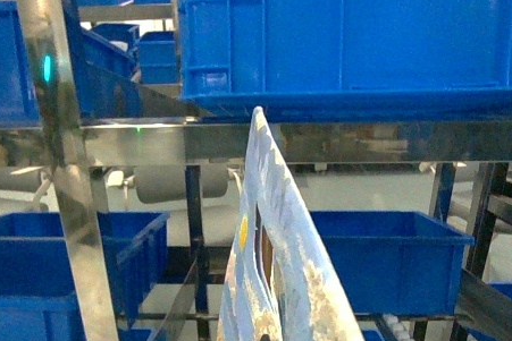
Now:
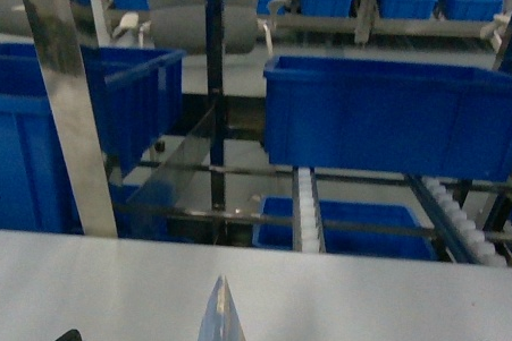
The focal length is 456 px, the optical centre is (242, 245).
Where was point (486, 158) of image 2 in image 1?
[433, 295]
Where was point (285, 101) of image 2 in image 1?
hidden
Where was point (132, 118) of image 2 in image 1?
[129, 284]
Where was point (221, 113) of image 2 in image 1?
[203, 262]
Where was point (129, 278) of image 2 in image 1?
out of view
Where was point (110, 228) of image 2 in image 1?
out of view
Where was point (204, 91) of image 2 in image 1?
[187, 242]
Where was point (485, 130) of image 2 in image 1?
[428, 273]
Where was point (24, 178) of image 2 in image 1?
out of view
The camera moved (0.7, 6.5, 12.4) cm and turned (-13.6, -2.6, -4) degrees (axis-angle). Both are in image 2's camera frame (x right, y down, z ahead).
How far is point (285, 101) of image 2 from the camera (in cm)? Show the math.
Match in image 1: hidden, so can't triangulate
Estimated depth ≈ 78.2 cm
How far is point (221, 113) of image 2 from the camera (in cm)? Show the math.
Match in image 1: (203, 262)
Lens distortion: small
With the camera's turn undone = (203, 262) rotated by (13.6, 2.6, 4) degrees = (226, 151)
Shift in y = 151 − 113 = 38 px
Pixels from centre = 151 − 245 = -94 px
Depth = (focal length × move down − pixels from centre × move ahead) / shift = (456 × 6.5 − (-94) × 12.4) / 38 = (2964 − (-1165.6)) / 38 = 4129.6 / 38 = 108.7 cm
